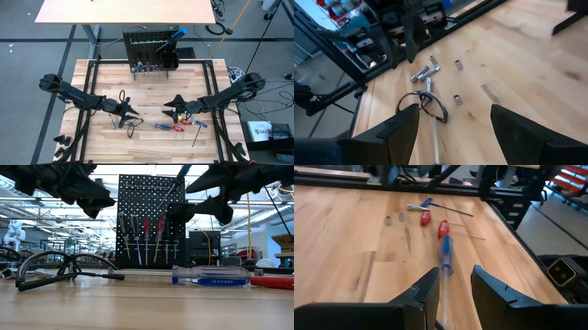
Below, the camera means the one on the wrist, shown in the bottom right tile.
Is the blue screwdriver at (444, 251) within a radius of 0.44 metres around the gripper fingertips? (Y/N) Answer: Y
